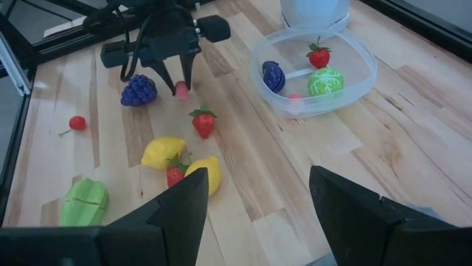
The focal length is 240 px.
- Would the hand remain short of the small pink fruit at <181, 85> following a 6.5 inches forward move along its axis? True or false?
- true
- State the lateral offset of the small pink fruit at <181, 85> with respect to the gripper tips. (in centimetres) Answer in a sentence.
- Relative to the jaws, the side-to-side position of the small pink fruit at <181, 85> is 10.6 centimetres to the left.
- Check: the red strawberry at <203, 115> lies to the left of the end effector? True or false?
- true
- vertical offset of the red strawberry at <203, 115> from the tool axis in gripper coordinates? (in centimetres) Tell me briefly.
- Move 4.2 centimetres down.
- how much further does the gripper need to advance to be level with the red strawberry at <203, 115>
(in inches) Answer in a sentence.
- Along the gripper's pointing direction, the red strawberry at <203, 115> lies ahead of the fingertips by 9.6 inches.
